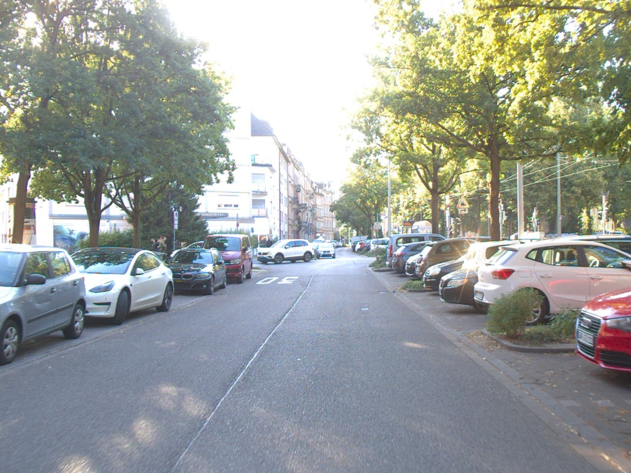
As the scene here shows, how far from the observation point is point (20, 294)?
905cm

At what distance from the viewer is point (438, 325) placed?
12052 mm

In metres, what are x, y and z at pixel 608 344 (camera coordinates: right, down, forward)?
(3.02, 1.07, 6.64)

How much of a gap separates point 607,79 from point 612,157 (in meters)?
2.66

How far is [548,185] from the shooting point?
2545 inches

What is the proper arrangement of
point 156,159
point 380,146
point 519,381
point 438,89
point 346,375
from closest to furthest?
point 519,381 → point 346,375 → point 438,89 → point 156,159 → point 380,146

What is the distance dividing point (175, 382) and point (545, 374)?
408cm

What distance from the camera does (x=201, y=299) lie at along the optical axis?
19730 millimetres

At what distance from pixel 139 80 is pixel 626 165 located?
55.1 ft

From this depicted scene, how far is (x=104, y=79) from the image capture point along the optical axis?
73.1 ft

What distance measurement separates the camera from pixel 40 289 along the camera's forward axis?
378 inches

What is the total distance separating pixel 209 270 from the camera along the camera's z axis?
71.0 ft

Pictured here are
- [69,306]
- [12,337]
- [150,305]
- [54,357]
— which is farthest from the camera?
[150,305]

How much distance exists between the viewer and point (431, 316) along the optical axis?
1376cm

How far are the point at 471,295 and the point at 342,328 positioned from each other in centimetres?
358

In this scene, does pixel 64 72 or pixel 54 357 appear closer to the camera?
pixel 54 357

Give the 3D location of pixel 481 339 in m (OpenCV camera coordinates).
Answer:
(2.54, 1.51, 9.98)

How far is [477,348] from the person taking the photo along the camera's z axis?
30.2 feet

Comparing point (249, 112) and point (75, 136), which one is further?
point (249, 112)

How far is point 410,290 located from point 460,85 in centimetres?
640

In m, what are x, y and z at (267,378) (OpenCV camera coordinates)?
(-0.52, 1.49, 7.28)

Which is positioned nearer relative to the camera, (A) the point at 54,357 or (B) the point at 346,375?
(B) the point at 346,375

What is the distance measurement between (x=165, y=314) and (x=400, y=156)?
19039mm
